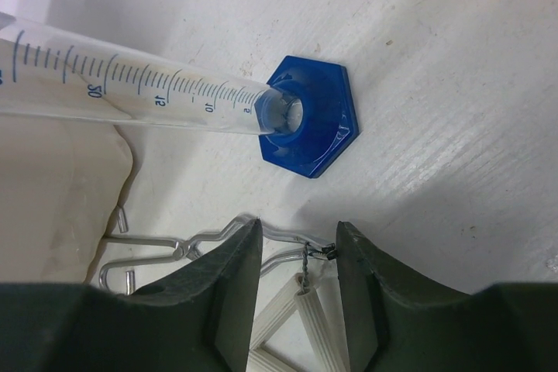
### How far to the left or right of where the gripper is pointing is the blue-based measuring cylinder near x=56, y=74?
0.058 metres to the left.

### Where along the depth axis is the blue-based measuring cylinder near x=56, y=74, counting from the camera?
0.081 metres.

